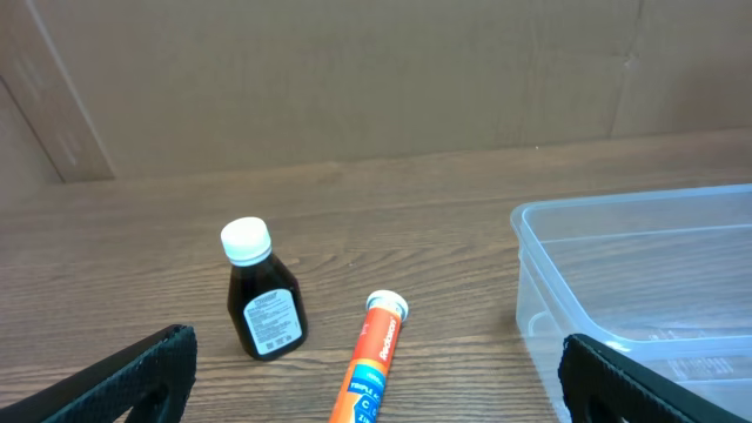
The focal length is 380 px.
Q: If you convert top-origin pixel y to y-up coordinates using y' = height - y, which has the larger y', the orange tube or the dark bottle at x=264, y=300?
A: The dark bottle.
Q: If the white cap at x=247, y=241 were moved to the other side of the orange tube, which way would it travel in the picture, left or right?
A: Right.
Q: If someone behind the camera can't find the orange tube, should I say check to the left or right of the white cap at x=247, y=241?
A: Right.
Q: After a horizontal flip of this photo, the dark bottle at x=264, y=300 would be on which side of the gripper: left or right?
A: Right.
